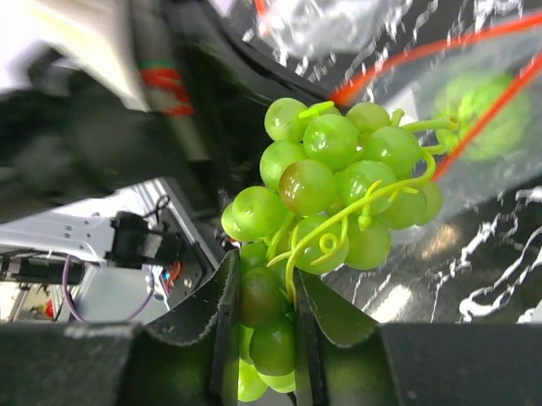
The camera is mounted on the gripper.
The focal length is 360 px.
Query: Range to the surface at (47, 216)?
Result: 47.1 cm.
Query: The surface at (212, 227) or the surface at (61, 133): which one is nearer the camera?
Result: The surface at (61, 133).
Query: Identify whichever of the surface at (472, 1) and the surface at (29, 137) lies farther from the camera.
Result: The surface at (472, 1).
Query: Camera distance of the surface at (286, 112)?
Result: 13.5 cm.
Query: What's the camera's distance to the surface at (171, 219)?
Result: 67.8 cm.
Query: What distance separates the surface at (61, 133) from the surface at (472, 1)?
Result: 41.4 cm.
